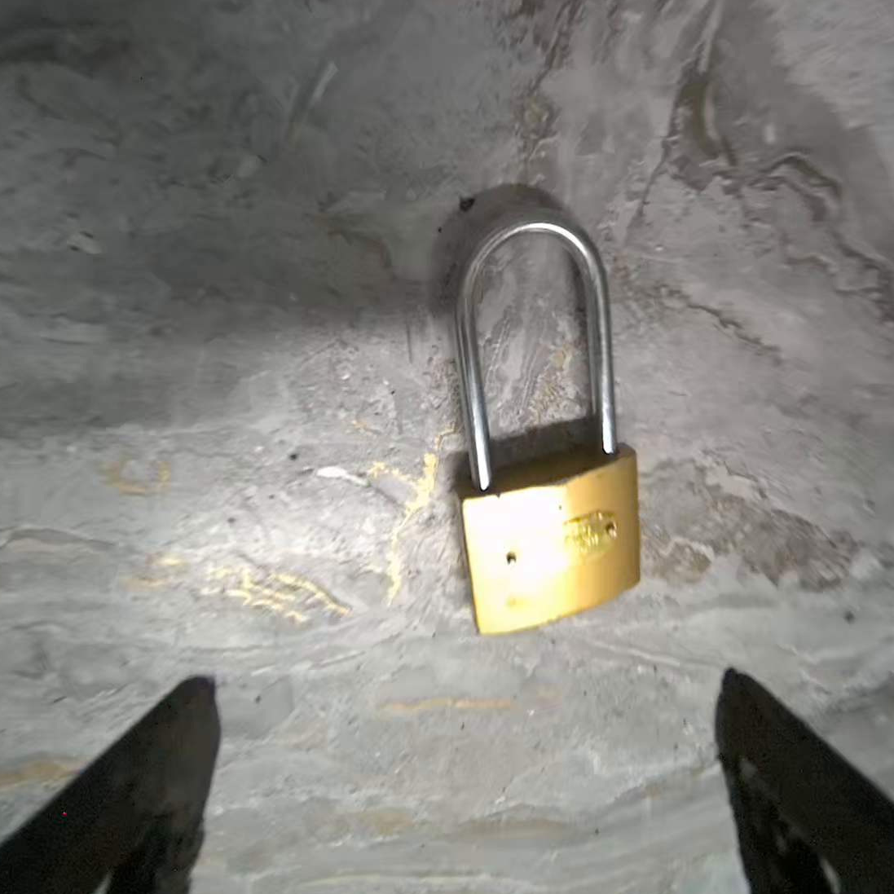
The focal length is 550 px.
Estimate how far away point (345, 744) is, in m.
0.181
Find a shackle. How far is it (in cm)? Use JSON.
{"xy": [524, 226], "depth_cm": 15.1}
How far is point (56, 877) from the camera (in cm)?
6.1
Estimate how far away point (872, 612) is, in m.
0.236
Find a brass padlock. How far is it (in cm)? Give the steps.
Position in the image: (552, 525)
Edges: (521, 219), (563, 616)
Size in the image = √((563 − 521)² + (616 − 219)²) = 399 px
Actual size ≈ 11.2 cm
Depth = focal length × actual size / size in the image = 550 × 11.2 / 399 = 15.4 cm
